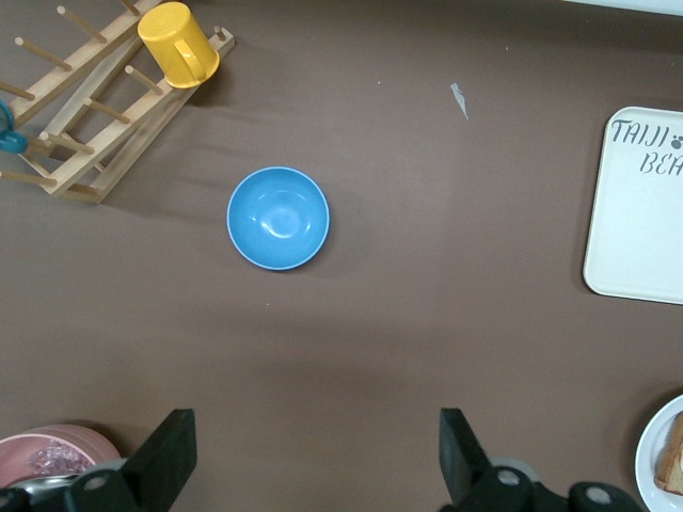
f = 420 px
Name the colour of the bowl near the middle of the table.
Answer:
Bright blue
I'd like the distance from the camera to the pink bowl @ (53, 448). Answer in meters.
Answer:
0.565 meters.
How far from the cream tray @ (638, 213) is the spot at pixel (578, 314) in meters?
Answer:
0.163 meters.
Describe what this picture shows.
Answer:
A brown tabletop is seen from above with a bowl in the middle, a mug rack at the top left, a pink bowl at the bottom left, a white tray and a plate of bread on the right, and dark gripper fingers at the bottom.
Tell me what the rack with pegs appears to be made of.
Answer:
Light-coloured wood
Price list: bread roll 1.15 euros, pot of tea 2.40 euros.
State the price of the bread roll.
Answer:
The bread roll costs 1.15 euros.
How far from the camera would you say the cream tray @ (638, 213) is in meters?
Answer:
0.578 meters.
Determine whether the plate @ (647, 469) is located at a distance greater than 0.9 meters from the camera.
Answer:
No.
